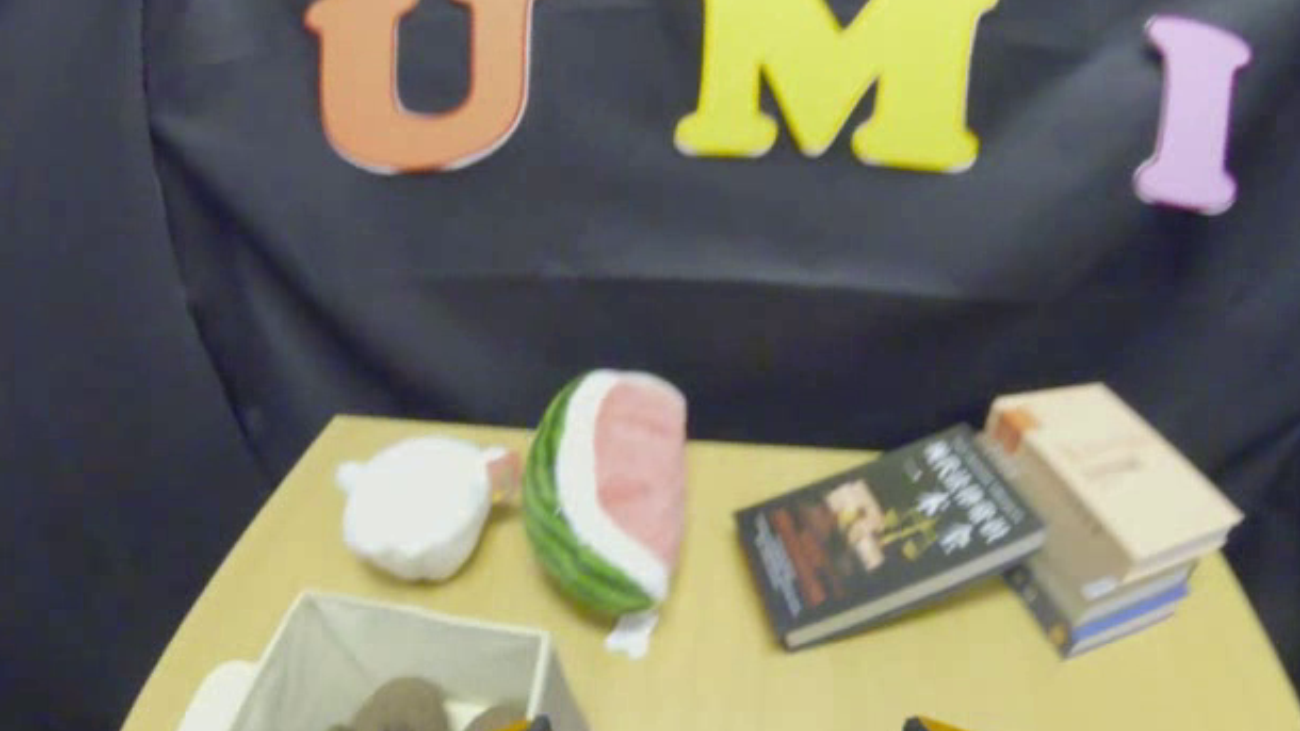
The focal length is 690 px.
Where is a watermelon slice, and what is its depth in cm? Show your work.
Pixel: (604, 467)
Opposite edges: (525, 489), (683, 497)
Apparent size = sqrt((683 - 525)^2 + (497 - 489)^2) = 158 px
Actual size: about 14.6 cm
Distance from the camera = focal length * actual size / apparent size = 690 * 14.6 / 158 = 63.8 cm
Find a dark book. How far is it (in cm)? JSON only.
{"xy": [906, 525], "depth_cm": 62.0}
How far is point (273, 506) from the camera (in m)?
0.707
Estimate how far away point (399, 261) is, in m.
0.800
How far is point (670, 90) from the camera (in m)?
0.690
